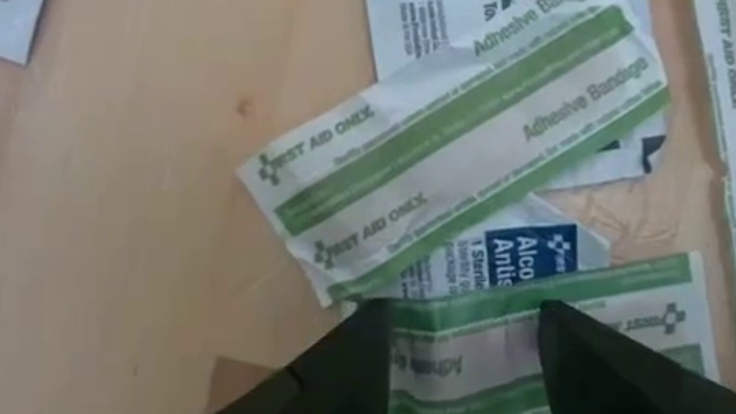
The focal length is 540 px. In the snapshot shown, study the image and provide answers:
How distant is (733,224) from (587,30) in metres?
0.051

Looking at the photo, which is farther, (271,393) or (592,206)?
(592,206)

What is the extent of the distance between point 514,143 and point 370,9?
4.0cm

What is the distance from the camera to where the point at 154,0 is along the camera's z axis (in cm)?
11.7

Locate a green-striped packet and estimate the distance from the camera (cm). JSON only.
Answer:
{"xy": [488, 350], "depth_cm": 10.8}

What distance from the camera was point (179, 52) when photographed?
0.116m

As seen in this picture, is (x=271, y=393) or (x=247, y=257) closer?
(x=271, y=393)

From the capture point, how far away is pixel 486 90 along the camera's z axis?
110mm

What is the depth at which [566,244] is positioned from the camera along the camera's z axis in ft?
0.354

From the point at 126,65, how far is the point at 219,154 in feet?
0.087

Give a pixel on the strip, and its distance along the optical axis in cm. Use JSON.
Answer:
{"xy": [464, 146], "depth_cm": 11.0}

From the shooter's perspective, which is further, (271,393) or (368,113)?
(368,113)

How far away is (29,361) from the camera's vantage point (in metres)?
0.116

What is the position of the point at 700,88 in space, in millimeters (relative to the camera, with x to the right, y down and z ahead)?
(70, -25, 108)

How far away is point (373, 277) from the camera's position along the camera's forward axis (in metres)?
0.111

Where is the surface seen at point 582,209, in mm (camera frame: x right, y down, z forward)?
(45, 0, 108)

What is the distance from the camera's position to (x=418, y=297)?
0.360ft

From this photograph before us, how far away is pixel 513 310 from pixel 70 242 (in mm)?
92

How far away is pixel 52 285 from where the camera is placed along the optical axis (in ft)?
0.382
